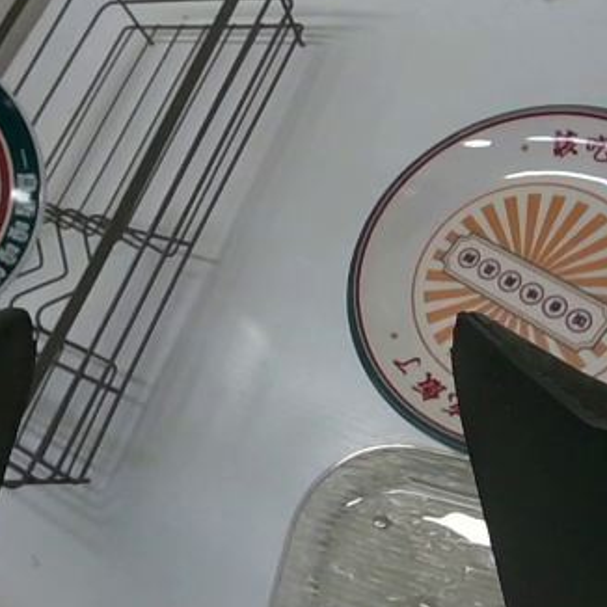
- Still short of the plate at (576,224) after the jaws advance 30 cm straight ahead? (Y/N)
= N
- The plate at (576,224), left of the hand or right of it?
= right
